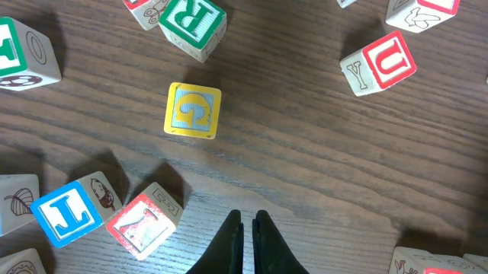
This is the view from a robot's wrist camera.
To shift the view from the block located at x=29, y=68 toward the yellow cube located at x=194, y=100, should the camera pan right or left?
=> right
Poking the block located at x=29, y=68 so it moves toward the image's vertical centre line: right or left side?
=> left
